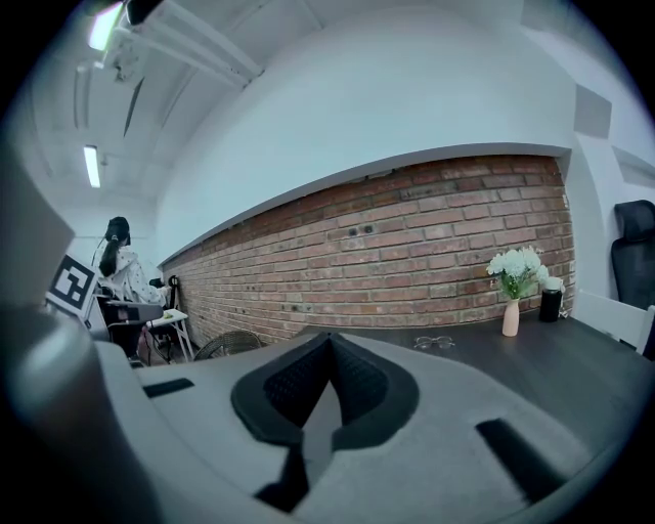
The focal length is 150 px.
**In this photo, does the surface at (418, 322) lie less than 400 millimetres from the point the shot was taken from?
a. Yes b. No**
b

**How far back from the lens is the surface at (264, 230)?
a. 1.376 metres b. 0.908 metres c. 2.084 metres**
b

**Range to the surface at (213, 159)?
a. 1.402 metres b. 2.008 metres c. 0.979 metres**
c

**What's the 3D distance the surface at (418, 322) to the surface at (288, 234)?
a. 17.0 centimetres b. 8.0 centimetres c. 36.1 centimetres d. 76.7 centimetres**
d

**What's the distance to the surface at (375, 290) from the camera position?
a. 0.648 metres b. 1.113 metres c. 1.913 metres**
a

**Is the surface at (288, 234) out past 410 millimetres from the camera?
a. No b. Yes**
b

